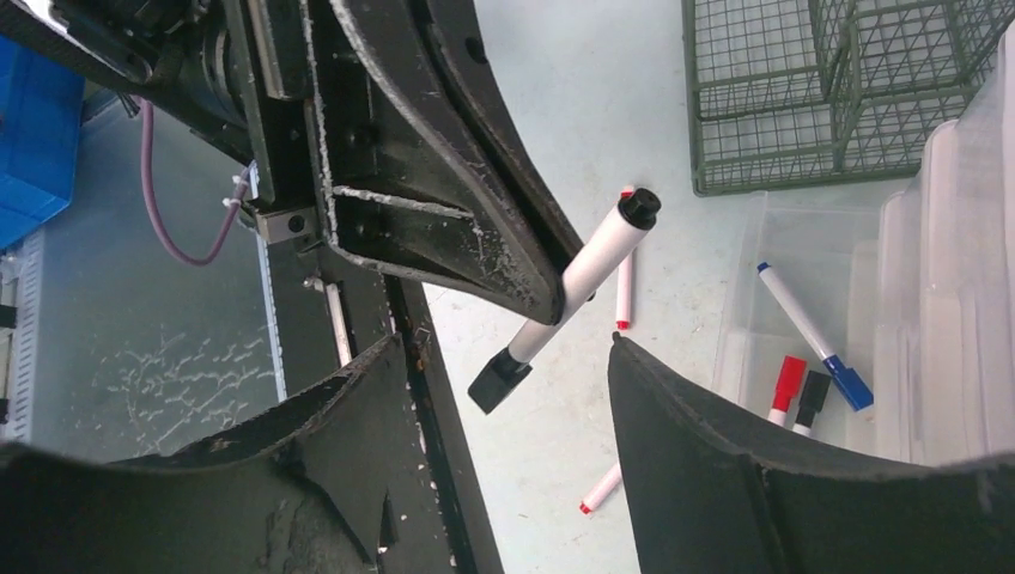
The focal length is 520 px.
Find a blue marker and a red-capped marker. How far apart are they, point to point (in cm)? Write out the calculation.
Blue marker: at (857, 395), depth ≈ 29.5 cm
Red-capped marker: at (794, 365), depth ≈ 31.3 cm
Offset across the image ≈ 3.1 cm
Depth offset = 31.3 − 29.5 = 1.8 cm
Total distance = √(offset across the image² + depth offset²) = √(3.1² + 1.8²) = 3.6 cm
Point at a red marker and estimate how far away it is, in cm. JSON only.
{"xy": [621, 304], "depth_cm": 37.6}
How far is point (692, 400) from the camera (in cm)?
9.6
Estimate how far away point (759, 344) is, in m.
0.341
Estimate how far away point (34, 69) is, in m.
0.684
